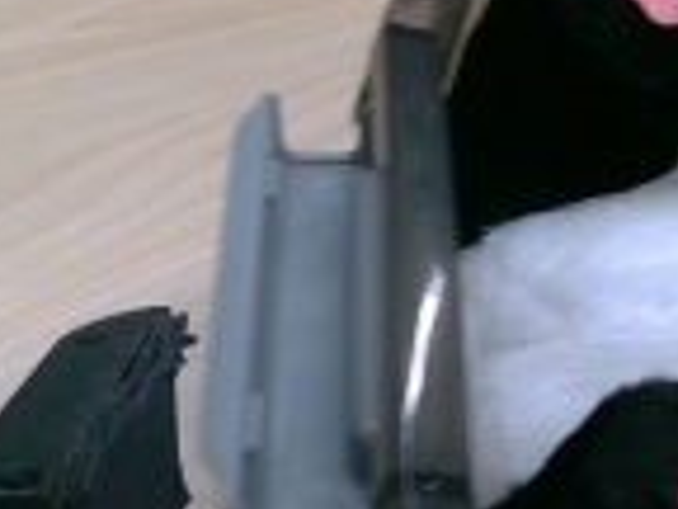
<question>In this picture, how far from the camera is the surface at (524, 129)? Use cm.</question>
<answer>roughly 18.6 centimeters</answer>
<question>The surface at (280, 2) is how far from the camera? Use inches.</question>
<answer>roughly 16.6 inches</answer>
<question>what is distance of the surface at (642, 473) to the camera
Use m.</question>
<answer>roughly 0.146 meters</answer>
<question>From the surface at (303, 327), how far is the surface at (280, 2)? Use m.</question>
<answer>roughly 0.276 meters</answer>
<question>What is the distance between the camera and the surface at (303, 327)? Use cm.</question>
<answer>roughly 17.1 centimeters</answer>
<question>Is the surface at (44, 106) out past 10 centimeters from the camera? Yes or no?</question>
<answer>yes</answer>
